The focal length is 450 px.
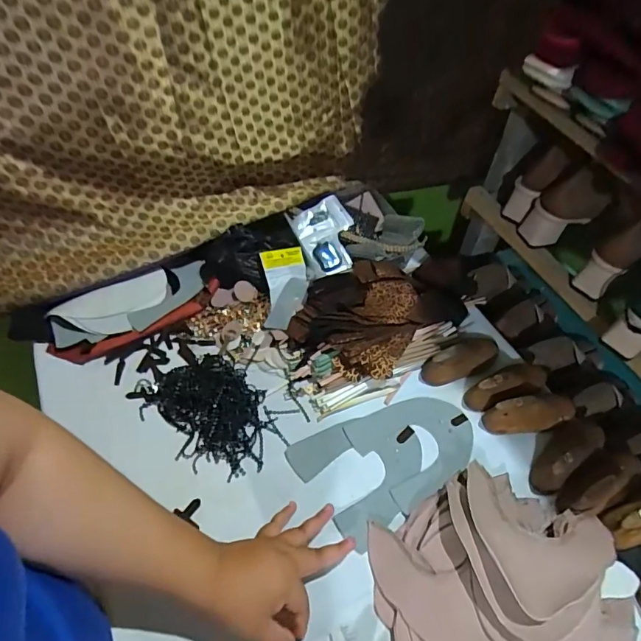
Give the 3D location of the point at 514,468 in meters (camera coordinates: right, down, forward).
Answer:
(0.264, 0.201, 0.609)

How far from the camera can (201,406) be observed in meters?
0.61

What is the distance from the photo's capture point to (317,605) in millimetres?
500

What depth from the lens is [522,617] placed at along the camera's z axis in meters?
0.45

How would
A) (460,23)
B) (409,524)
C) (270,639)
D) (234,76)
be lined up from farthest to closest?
(460,23) → (234,76) → (409,524) → (270,639)

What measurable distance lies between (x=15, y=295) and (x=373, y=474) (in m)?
0.59

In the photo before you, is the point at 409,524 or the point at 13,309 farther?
the point at 13,309

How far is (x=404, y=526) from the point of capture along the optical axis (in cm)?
54.5

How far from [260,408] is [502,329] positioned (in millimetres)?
453

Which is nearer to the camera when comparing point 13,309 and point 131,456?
point 131,456

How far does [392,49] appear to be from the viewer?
29.70 inches

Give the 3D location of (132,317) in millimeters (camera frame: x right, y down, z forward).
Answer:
(-299, -4, 712)

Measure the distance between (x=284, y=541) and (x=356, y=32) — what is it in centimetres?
73.4

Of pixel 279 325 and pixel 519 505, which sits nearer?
pixel 519 505

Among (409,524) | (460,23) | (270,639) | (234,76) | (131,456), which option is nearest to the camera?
(270,639)

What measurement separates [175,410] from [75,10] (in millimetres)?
518

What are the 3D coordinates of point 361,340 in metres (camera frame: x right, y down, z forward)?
(0.060, 0.030, 0.653)

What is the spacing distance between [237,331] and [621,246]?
1.830ft

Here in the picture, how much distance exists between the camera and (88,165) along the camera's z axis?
688 mm

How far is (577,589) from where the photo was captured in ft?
1.48

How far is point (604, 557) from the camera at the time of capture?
18.74 inches

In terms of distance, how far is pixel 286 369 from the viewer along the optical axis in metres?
0.68

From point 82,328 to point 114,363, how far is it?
75mm
